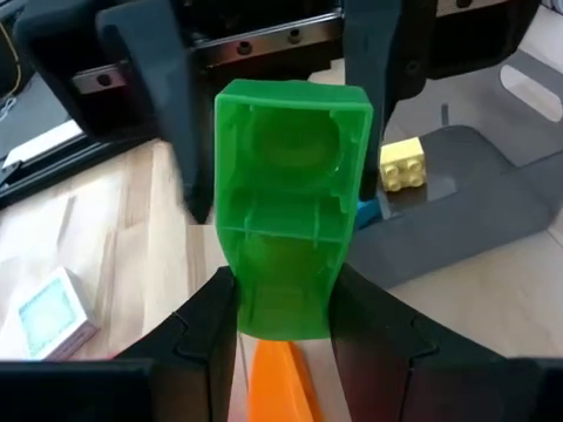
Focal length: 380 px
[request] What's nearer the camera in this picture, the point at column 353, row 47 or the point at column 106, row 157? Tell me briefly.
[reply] The point at column 353, row 47.
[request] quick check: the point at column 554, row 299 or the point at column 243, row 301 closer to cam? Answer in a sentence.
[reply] The point at column 243, row 301 is closest.
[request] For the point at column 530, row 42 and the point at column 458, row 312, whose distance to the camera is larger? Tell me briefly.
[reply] Farther: the point at column 530, row 42
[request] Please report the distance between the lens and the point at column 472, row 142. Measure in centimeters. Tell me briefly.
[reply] Looks like 31.7 centimetres.
